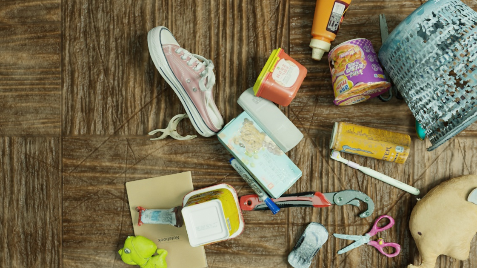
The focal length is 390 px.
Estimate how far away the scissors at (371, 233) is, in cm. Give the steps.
Opposite edges: (338, 250), (400, 250)
Real size across the view ≈ 12.5 cm
Size in the image = 400 - 338 = 62 px
Distance = focal length * real size / size in the image = 390 * 12.5 / 62 = 78.6 cm
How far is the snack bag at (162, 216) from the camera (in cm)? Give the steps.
Opposite edges: (138, 217), (182, 216)
Real size across the view ≈ 9.2 cm
Size in the image = sqrt((182 - 138)^2 + (217 - 216)^2) = 44 px
Distance = focal length * real size / size in the image = 390 * 9.2 / 44 = 81.5 cm
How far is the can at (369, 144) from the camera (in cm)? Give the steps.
Opposite edges: (331, 134), (409, 150)
Real size across the view ≈ 15.5 cm
Size in the image = sqrt((409 - 331)^2 + (150 - 134)^2) = 80 px
Distance = focal length * real size / size in the image = 390 * 15.5 / 80 = 75.6 cm
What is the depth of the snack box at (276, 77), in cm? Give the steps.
Opposite edges: (282, 49), (257, 97)
Real size across the view ≈ 10.6 cm
Size in the image = sqrt((282 - 257)^2 + (97 - 49)^2) = 54 px
Distance = focal length * real size / size in the image = 390 * 10.6 / 54 = 76.6 cm
